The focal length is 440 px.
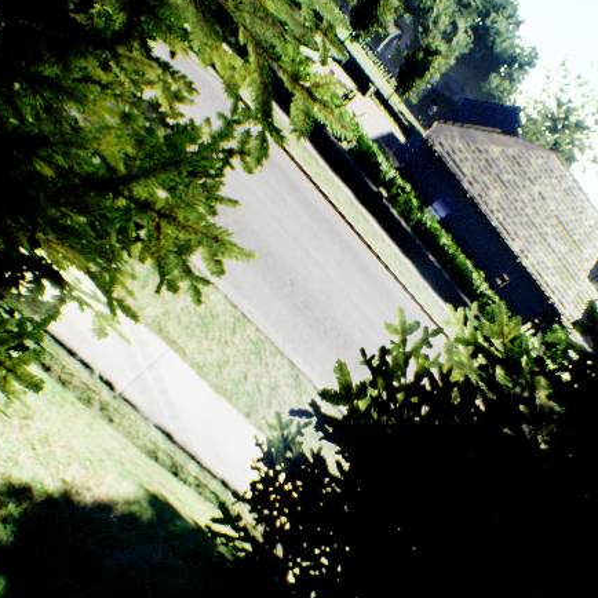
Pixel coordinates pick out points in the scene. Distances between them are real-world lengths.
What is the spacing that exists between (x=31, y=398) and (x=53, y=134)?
318 cm

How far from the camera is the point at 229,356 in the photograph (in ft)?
24.2

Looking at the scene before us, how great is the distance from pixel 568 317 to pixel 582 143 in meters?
62.0

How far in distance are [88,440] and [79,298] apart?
2032 millimetres

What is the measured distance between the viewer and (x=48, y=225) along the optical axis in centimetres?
189

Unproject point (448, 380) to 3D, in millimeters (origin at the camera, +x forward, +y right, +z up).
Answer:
(3064, 1092, -596)

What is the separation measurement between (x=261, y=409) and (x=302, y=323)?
3.12m

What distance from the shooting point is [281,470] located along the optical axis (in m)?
3.38

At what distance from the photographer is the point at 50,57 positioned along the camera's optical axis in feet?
6.10

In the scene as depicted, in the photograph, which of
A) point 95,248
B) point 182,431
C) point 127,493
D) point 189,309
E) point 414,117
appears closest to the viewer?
point 95,248

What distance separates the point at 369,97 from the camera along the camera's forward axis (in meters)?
43.1

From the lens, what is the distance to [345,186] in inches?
735

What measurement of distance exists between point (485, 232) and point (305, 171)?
10162mm

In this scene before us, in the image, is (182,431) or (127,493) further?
(182,431)

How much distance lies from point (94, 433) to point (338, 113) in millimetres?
3801

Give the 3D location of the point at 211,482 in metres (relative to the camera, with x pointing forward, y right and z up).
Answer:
(5.63, -1.11, -2.37)

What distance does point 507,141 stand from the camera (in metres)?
29.4

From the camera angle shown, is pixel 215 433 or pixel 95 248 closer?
pixel 95 248

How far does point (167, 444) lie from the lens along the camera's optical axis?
559 centimetres

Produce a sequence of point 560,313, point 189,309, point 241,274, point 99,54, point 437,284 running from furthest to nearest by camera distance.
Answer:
point 560,313, point 437,284, point 241,274, point 189,309, point 99,54

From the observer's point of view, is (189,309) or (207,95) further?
(207,95)

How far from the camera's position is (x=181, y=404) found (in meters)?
6.13

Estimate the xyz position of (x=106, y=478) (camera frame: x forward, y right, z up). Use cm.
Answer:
(393, -166, -158)
